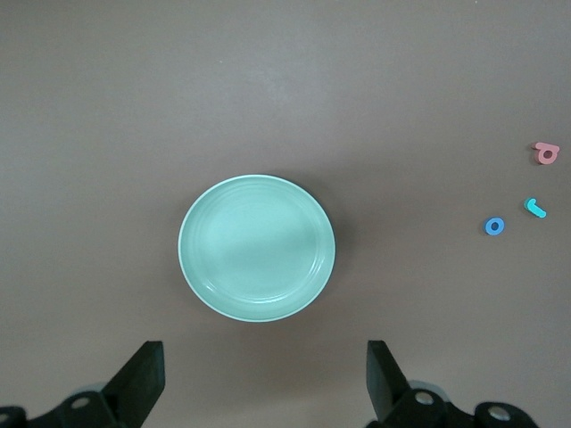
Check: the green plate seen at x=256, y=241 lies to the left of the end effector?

Yes.

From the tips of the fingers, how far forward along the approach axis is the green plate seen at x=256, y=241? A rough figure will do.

0.29 m.

